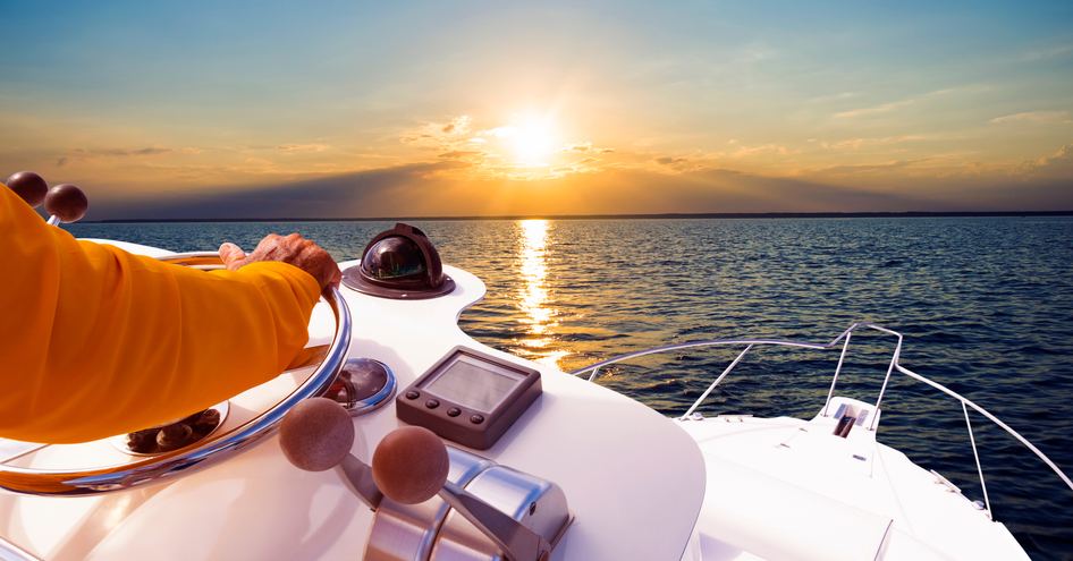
I need the length of the instrument display screen at x=470, y=397. Give it in centimetres.
13.4
From this photo, how wide is the black instrument dome at x=399, y=266? Give it in centimetres.
16.2
The black instrument dome at x=399, y=266 is how far from the camera? Give it in centimetres.
98.5
what depth is the instrument display screen at x=470, y=397 at
Give it in centimetres.
55.6
